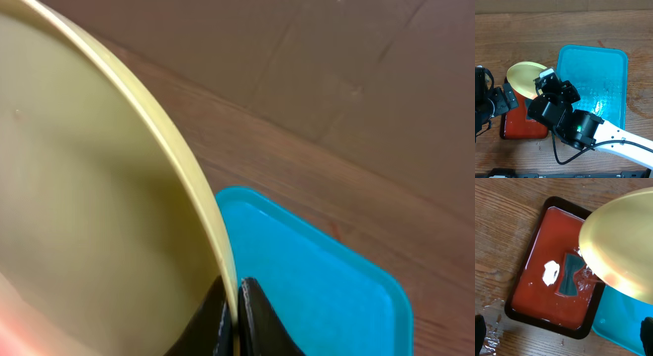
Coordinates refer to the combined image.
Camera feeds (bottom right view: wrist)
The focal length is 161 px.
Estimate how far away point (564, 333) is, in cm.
35.4
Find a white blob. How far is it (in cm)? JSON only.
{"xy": [551, 272], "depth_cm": 36.4}
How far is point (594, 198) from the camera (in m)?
0.393
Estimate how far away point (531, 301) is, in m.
0.355
